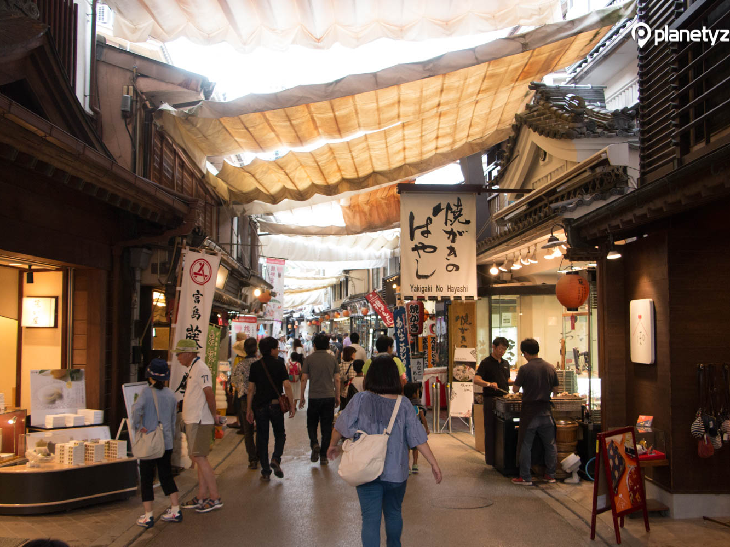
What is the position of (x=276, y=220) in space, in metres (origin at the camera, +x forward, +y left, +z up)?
(21.65, 3.00, 1.80)

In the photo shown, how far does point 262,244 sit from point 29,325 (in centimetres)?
1306

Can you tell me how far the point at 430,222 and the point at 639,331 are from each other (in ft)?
14.8

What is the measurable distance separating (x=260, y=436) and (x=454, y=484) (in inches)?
110

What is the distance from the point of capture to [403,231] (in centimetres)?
1116

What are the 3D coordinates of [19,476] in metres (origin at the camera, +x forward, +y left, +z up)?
(7.02, 3.82, -2.24)

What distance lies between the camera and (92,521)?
700 cm

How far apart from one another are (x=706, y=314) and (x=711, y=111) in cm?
222

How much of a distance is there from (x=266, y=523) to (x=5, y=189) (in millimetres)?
4529

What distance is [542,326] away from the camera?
1512 centimetres

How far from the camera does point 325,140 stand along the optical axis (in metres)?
10.8

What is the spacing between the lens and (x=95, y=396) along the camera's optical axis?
8714 mm

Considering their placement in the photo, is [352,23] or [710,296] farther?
[352,23]

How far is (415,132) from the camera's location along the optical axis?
1149 centimetres

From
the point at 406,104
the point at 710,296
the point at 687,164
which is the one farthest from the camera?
the point at 406,104

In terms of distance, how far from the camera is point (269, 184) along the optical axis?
498 inches

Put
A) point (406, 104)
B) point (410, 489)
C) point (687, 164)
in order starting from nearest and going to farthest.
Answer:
point (687, 164) < point (410, 489) < point (406, 104)

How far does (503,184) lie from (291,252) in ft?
28.5

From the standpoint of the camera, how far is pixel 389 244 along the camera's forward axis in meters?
20.5

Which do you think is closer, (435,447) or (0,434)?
(0,434)

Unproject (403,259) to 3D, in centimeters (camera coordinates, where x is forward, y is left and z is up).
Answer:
(1124, -68, 25)

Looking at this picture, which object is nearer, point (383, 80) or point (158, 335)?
point (383, 80)

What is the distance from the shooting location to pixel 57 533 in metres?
6.51
